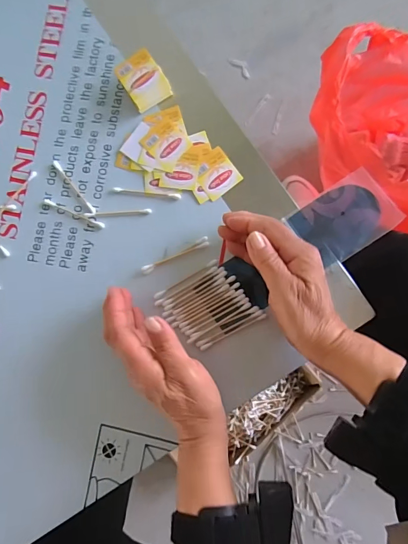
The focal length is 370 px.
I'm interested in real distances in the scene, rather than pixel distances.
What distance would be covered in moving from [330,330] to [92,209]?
0.27 m

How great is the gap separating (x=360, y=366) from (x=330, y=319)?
41mm

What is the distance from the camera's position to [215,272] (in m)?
0.37

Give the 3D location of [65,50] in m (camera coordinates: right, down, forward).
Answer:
(-0.155, -0.248, 0.417)

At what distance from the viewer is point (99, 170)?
0.40m

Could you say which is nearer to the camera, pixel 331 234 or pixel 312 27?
pixel 331 234

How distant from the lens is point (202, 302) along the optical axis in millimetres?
376

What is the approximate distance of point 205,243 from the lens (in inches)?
14.93

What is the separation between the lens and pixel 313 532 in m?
0.76

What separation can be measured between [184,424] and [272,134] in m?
0.72

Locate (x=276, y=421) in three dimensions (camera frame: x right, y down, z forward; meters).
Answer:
(0.142, 0.292, 0.728)

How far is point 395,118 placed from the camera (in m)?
0.79

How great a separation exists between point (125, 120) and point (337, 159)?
33.6cm

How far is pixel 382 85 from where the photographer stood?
0.62 meters

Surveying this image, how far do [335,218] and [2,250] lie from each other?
0.35 meters

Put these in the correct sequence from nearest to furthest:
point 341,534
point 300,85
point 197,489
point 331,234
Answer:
point 197,489
point 331,234
point 341,534
point 300,85

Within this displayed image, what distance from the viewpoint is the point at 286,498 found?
0.30 meters

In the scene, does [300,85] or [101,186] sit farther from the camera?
[300,85]

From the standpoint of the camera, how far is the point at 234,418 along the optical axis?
730mm

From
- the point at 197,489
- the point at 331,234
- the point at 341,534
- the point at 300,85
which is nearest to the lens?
the point at 197,489

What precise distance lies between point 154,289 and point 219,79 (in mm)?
699

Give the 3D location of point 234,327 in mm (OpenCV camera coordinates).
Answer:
(31, 55, 371)

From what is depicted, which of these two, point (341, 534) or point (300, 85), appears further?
point (300, 85)
